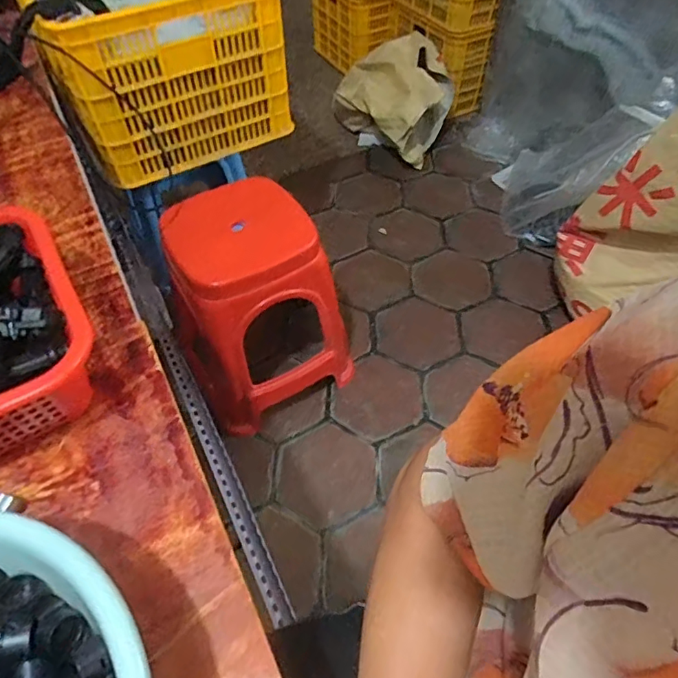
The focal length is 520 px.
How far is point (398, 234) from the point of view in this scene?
5.110 ft

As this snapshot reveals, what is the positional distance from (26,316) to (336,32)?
77.50 inches

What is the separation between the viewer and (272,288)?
3.156ft

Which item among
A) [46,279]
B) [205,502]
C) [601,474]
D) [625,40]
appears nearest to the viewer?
[601,474]

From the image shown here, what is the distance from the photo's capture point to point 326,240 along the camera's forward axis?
5.271 feet

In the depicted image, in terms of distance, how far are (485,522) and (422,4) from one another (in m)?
1.861

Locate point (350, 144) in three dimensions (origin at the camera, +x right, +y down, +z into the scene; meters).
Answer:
(0.042, -0.717, 1.904)

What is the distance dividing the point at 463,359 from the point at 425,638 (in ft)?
3.440

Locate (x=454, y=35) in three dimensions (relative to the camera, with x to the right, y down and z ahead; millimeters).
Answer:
(377, -995, 1696)

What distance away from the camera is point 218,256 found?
946 millimetres

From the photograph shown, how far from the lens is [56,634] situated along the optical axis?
0.321 m

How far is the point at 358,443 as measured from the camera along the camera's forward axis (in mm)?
1153

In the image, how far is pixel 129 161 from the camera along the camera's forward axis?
3.229ft

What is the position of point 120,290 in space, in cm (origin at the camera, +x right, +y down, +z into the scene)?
(-24.1, -5.3, 57.1)

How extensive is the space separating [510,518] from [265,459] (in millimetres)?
957

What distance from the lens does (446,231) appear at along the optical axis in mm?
1533

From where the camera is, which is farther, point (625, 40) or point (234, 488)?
point (625, 40)

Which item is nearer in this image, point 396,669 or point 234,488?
point 396,669

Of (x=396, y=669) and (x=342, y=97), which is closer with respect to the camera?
(x=396, y=669)

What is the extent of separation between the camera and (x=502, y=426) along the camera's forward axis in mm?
260

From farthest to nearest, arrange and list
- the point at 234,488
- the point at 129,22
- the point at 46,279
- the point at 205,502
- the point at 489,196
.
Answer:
the point at 489,196 → the point at 234,488 → the point at 129,22 → the point at 46,279 → the point at 205,502

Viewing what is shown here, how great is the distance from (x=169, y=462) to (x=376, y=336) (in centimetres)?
91.1

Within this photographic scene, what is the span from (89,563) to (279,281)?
700 mm
